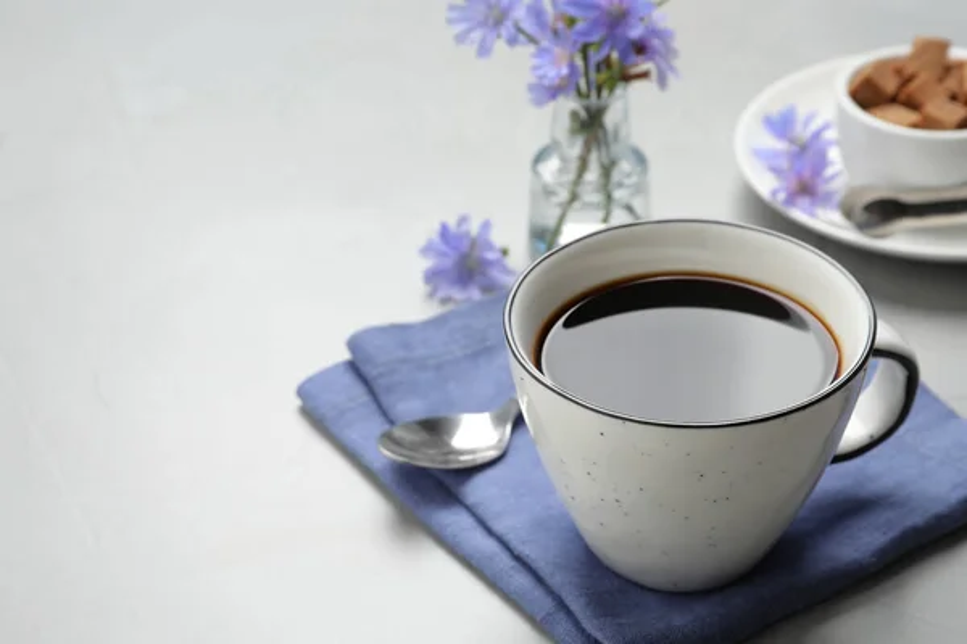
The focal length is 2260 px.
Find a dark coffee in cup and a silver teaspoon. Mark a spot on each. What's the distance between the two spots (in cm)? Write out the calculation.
Dark coffee in cup: pixel (688, 350), depth ~ 60.7 cm
Silver teaspoon: pixel (452, 438), depth ~ 64.7 cm
Difference in the image plane ~ 6.9 cm
Depth difference = 64.7 - 60.7 = 4.0 cm
Distance = sqrt(difference in the image plane**2 + depth difference**2) = sqrt(6.9**2 + 4.0**2) = 8.0 cm
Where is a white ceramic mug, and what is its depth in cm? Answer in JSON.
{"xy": [701, 466], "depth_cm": 55.5}
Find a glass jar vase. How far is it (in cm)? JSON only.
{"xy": [585, 173], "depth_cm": 73.8}
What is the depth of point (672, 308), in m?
0.617
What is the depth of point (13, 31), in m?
0.951
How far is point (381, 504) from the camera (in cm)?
64.6
